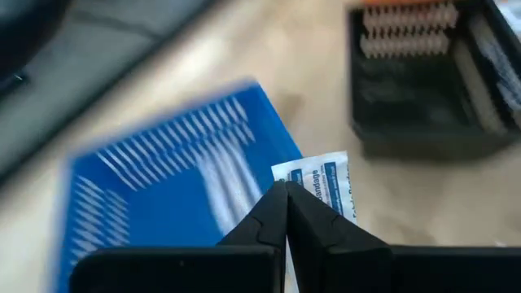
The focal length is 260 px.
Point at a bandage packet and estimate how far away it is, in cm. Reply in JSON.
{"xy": [301, 172], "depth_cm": 10.7}
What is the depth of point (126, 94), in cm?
33.1
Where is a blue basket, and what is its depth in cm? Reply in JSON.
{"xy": [168, 185], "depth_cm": 22.7}
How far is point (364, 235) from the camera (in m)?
0.06
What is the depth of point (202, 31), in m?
0.39
